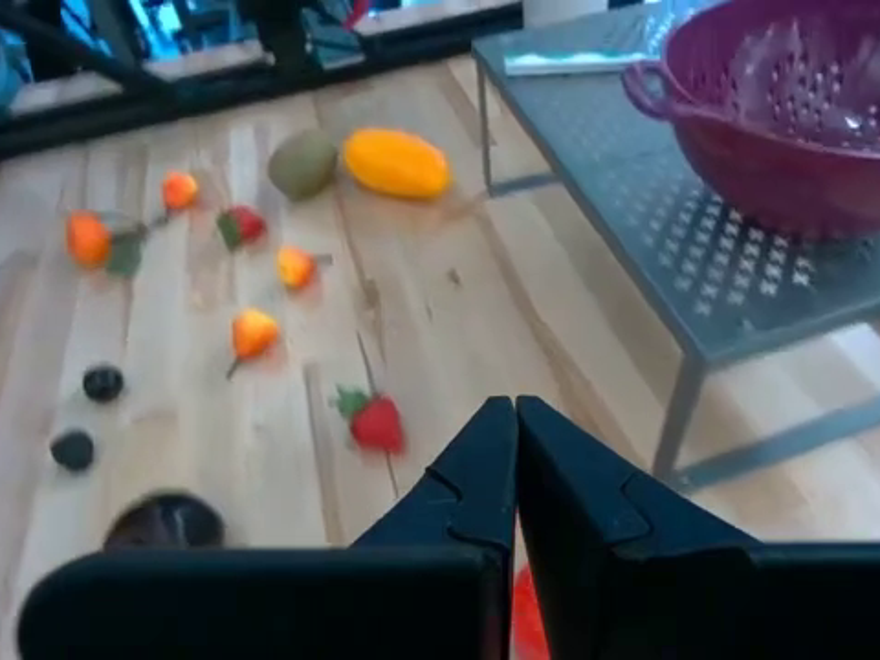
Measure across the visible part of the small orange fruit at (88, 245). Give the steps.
Physical size ≈ 4.7 cm
Opposite edges: (88, 211), (88, 266)
Size in the image = 266 - 211 = 55 px
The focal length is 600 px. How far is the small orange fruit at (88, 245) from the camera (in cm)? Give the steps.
Depth = focal length · physical size / size in the image = 600 · 4.7 / 55 = 51.3 cm
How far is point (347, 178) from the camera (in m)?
0.576
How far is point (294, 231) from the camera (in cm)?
53.1
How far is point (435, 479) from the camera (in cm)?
7.3
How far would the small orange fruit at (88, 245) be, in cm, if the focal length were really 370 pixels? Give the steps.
Depth = focal length · physical size / size in the image = 370 · 4.7 / 55 = 31.6 cm
